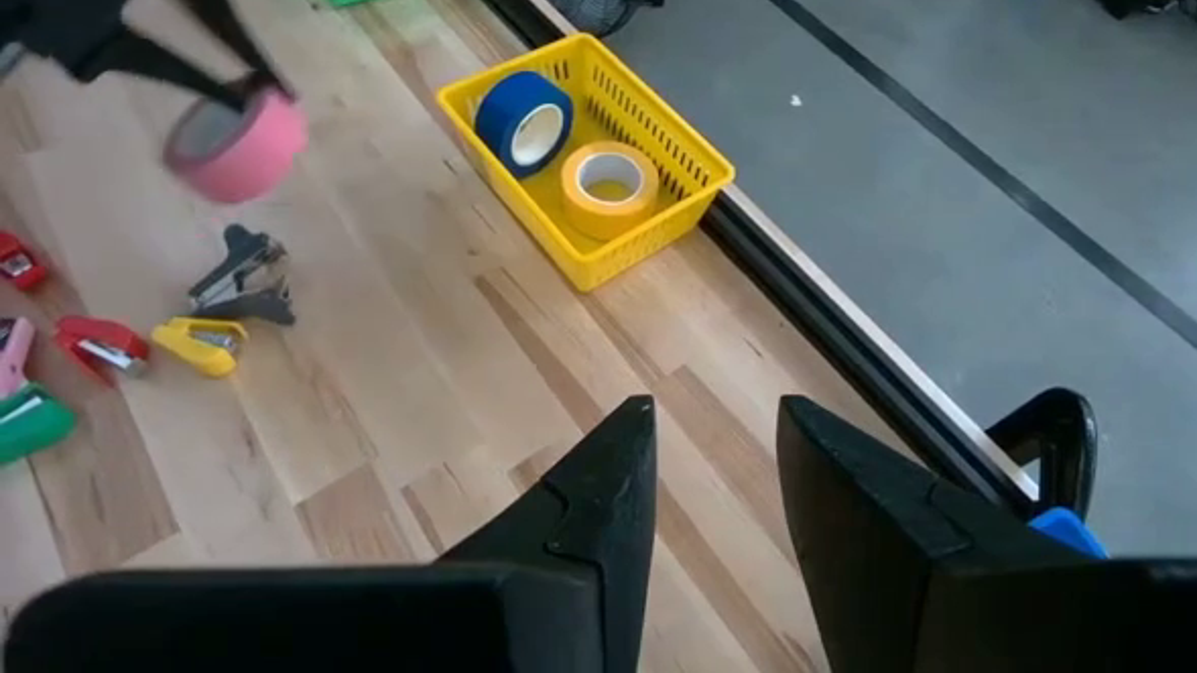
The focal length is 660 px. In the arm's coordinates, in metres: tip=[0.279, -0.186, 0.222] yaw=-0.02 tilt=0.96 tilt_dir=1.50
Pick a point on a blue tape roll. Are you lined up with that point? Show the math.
Blue tape roll: pixel (525, 110)
Going straight down, the gripper lands at: (646, 634)
Offset right in the picture ≈ -0.082 m
Offset up in the picture ≈ 0.266 m
Picture right, in the arm's axes = (cos(yaw), sin(yaw)) = (cos(-0.02), sin(-0.02)) = (1.000, -0.020)
Picture up, in the arm's axes = (-sin(yaw), cos(yaw)) = (0.020, 1.000)
Move = offset right × picture right + offset up × picture up = -0.082 × (1.000, -0.020) + 0.266 × (0.020, 1.000) = (-0.077, 0.268) m
Target = tip + move = (0.279, -0.186) + (-0.077, 0.268) = (0.202, 0.082) m
Length of the move = √((-0.077)² + 0.268²) = 0.279 m
Lined up (within 0.02 m)? 0.279 ≥ 0.02, so no
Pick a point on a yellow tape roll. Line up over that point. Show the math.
Yellow tape roll: pixel (612, 175)
Going straight down, the gripper lands at: (646, 634)
Offset right in the picture ≈ -0.030 m
Offset up in the picture ≈ 0.268 m
Picture right, in the arm's axes = (cos(yaw), sin(yaw)) = (cos(-0.02), sin(-0.02)) = (1.000, -0.020)
Picture up, in the arm's axes = (-sin(yaw), cos(yaw)) = (0.020, 1.000)
Move = offset right × picture right + offset up × picture up = -0.030 × (1.000, -0.020) + 0.268 × (0.020, 1.000) = (-0.025, 0.269) m
Target = tip + move = (0.279, -0.186) + (-0.025, 0.269) = (0.254, 0.083) m
Length of the move = √((-0.025)² + 0.269²) = 0.270 m
Lined up before the move (within 0.02 m)? 0.270 ≥ 0.02, so no
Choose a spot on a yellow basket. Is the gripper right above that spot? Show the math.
Yellow basket: pixel (620, 110)
Going straight down, the gripper lands at: (646, 634)
Offset right in the picture ≈ -0.027 m
Offset up in the picture ≈ 0.306 m
Picture right, in the arm's axes = (cos(yaw), sin(yaw)) = (cos(-0.02), sin(-0.02)) = (1.000, -0.020)
Picture up, in the arm's axes = (-sin(yaw), cos(yaw)) = (0.020, 1.000)
Move = offset right × picture right + offset up × picture up = -0.027 × (1.000, -0.020) + 0.306 × (0.020, 1.000) = (-0.021, 0.307) m
Target = tip + move = (0.279, -0.186) + (-0.021, 0.307) = (0.258, 0.121) m
Length of the move = √((-0.021)² + 0.307²) = 0.308 m
Lined up (within 0.02 m)? 0.308 ≥ 0.02, so no
